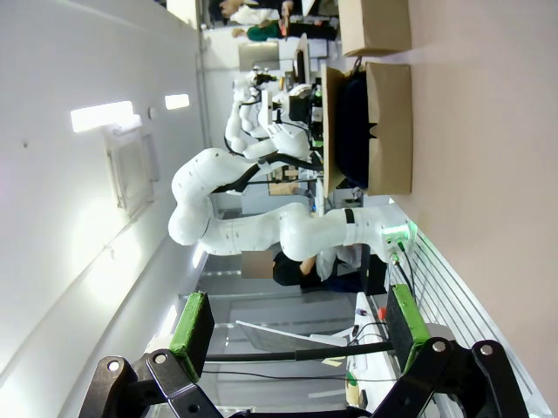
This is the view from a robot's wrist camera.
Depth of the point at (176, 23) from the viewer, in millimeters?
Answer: 3660 mm
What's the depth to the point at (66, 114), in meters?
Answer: 1.797 m
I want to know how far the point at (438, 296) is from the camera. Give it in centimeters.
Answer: 73.2 cm
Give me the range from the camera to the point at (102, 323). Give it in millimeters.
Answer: 2099 mm
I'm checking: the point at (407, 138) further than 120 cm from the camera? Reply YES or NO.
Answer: NO
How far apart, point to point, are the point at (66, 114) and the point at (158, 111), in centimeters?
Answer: 155.5 cm
